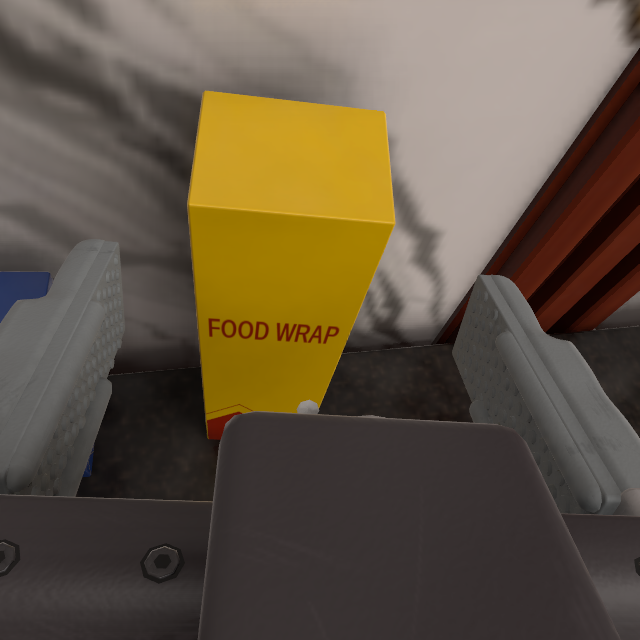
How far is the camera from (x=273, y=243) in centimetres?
21.7

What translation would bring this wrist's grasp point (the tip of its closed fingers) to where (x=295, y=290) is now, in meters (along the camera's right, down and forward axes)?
(-0.005, -0.008, 0.088)

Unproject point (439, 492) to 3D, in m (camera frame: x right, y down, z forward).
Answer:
(0.011, 0.015, 0.050)

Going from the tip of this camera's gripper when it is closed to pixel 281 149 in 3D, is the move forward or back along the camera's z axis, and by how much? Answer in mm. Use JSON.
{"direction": "forward", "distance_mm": 58}

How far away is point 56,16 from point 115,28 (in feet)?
0.070

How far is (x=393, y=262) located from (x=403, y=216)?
5.3 centimetres

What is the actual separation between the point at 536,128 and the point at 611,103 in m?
0.038

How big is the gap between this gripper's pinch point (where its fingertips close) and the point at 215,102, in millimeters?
110

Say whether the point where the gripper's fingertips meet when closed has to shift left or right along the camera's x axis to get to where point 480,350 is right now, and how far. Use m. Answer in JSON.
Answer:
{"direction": "right", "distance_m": 0.048}

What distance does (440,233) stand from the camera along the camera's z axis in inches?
15.38

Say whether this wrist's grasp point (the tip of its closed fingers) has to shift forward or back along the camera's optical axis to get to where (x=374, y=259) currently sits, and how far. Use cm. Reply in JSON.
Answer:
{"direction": "forward", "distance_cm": 6.8}

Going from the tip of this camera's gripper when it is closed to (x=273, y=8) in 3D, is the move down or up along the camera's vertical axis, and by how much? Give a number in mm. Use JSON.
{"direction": "up", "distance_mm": 120}

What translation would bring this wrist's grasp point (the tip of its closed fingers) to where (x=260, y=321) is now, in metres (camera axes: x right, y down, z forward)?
(-0.023, 0.006, 0.112)

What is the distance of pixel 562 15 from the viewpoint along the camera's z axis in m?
0.254

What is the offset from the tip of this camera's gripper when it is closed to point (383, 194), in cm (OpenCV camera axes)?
(2.9, -4.2, 5.5)

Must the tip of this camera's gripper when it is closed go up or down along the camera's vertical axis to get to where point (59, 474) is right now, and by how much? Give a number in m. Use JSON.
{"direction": "down", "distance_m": 0.035}

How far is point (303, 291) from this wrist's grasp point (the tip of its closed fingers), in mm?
89

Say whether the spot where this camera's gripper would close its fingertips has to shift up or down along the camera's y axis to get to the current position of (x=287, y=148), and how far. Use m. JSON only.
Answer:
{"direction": "up", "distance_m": 0.060}

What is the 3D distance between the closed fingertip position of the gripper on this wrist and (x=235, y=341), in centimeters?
13.6

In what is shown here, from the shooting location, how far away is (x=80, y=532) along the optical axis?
66mm
